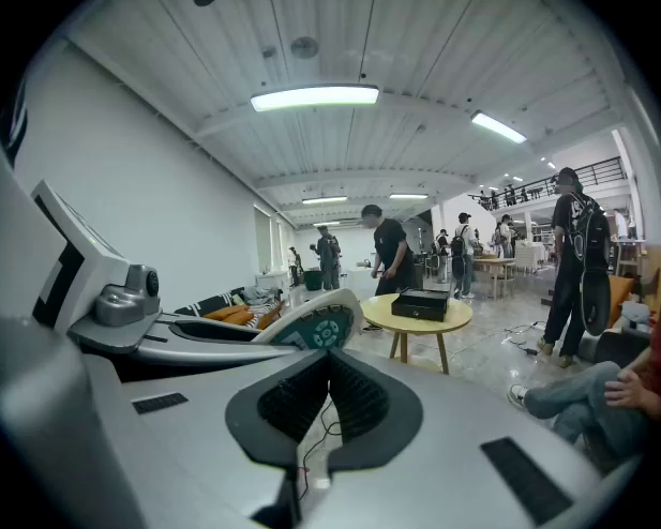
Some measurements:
Question: Pixel (x=381, y=181) is how far from the camera? Reply in plain English.
Answer: Its depth is about 4.0 m.

Question: For this image, determine the depth of pixel (x=451, y=231). Reply in plain English.
Answer: It's about 4.7 m away.

Question: Okay, the remote at pixel (x=314, y=328) versus pixel (x=356, y=232): which one's closer to the camera? Reply in plain English.
Answer: The remote at pixel (x=314, y=328) sits closer.

Question: What's the camera depth reading for pixel (x=462, y=341)? Reply in plain English.
Answer: Depth: 1.5 m.

